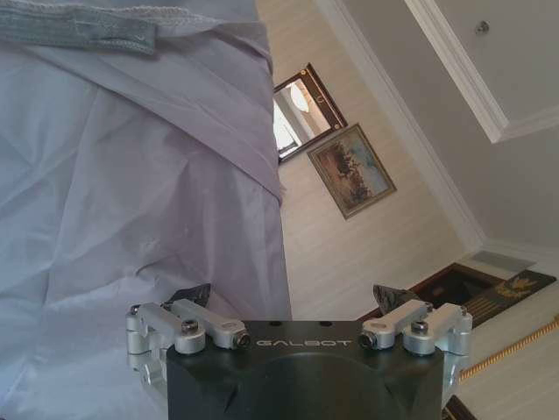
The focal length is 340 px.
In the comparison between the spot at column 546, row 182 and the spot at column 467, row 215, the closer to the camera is the spot at column 546, row 182.
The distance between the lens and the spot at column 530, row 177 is 2.4 m.
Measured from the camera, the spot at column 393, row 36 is 3.0 m away.
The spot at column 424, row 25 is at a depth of 2.6 m.
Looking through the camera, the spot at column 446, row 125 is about 3.1 m away.
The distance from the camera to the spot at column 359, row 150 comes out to 3.6 m.
